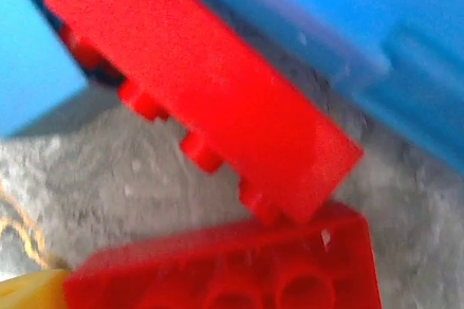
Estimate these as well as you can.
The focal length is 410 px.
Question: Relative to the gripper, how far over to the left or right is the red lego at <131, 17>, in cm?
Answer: 2.7 centimeters left

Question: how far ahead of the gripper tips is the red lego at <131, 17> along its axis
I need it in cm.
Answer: roughly 0.8 centimeters

